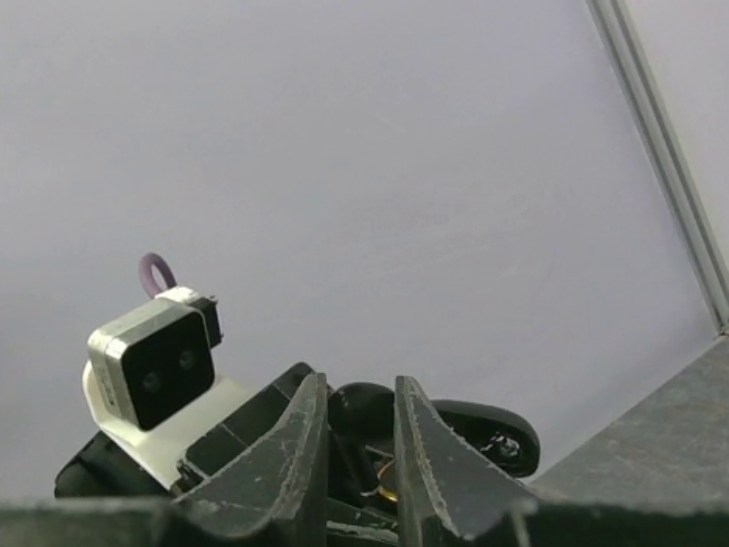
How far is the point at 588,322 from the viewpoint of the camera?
2.712 ft

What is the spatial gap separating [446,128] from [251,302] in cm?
31.6

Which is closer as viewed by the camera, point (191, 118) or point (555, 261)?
point (191, 118)

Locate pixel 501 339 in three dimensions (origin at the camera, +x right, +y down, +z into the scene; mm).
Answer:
(179, 87, 791)

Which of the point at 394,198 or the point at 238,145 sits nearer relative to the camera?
the point at 238,145

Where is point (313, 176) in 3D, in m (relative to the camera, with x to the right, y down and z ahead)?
(-0.059, -0.111, 0.709)

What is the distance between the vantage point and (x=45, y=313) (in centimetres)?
63.9

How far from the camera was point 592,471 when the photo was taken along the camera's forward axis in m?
0.689

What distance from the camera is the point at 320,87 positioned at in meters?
0.706

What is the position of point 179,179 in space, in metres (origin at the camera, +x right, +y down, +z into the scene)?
(-0.201, -0.102, 0.668)

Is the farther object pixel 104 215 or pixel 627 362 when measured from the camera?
pixel 627 362

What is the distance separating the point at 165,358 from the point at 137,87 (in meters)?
0.495

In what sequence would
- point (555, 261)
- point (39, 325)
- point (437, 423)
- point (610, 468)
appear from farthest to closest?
1. point (555, 261)
2. point (610, 468)
3. point (39, 325)
4. point (437, 423)

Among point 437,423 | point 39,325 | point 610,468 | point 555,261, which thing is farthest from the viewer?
point 555,261

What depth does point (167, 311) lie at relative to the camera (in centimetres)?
24.9

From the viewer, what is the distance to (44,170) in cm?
63.1

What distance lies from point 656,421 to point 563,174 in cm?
33.2

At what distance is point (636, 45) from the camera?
78.8cm

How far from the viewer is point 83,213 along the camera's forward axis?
2.111 ft

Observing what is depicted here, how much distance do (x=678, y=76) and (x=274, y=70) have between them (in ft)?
1.643

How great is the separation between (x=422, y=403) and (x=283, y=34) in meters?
0.647

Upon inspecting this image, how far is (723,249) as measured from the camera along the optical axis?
2.756 feet

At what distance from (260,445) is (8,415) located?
656 mm
